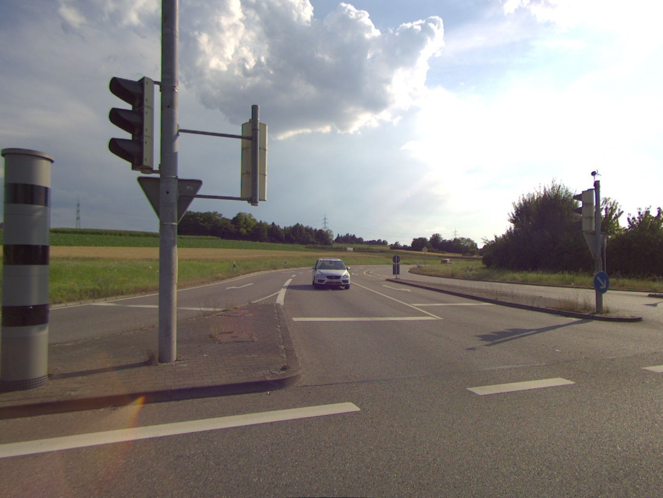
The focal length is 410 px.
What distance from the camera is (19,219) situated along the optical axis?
418 centimetres

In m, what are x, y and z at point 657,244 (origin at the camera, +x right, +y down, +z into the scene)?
(24.66, -0.34, 30.77)

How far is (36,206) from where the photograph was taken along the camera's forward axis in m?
4.31

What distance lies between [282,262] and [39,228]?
148 ft

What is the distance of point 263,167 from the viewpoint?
6.20 m

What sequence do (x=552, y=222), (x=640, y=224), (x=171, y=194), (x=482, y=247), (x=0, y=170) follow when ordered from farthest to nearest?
1. (x=482, y=247)
2. (x=552, y=222)
3. (x=640, y=224)
4. (x=171, y=194)
5. (x=0, y=170)

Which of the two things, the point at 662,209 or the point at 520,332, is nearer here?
the point at 520,332

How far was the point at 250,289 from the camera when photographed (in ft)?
55.4

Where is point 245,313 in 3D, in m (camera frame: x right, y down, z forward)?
(-1.98, 1.43, 9.45)

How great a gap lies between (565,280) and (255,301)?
2337 cm

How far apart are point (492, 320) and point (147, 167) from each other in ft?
26.7

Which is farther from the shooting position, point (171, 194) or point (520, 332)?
point (520, 332)

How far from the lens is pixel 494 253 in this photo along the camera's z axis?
51.2 metres

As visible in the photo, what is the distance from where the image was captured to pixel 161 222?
539 centimetres

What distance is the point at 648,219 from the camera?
3338 cm

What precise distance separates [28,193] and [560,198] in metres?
46.7

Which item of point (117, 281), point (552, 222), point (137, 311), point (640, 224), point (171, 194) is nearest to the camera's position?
point (171, 194)

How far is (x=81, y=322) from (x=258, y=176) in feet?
18.1

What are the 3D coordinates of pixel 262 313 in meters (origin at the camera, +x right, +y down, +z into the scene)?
(-1.62, 1.44, 9.48)

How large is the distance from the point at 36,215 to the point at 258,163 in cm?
284

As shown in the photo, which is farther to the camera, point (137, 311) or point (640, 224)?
point (640, 224)

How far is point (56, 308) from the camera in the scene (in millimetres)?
10767

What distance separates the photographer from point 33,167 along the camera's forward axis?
14.0 feet
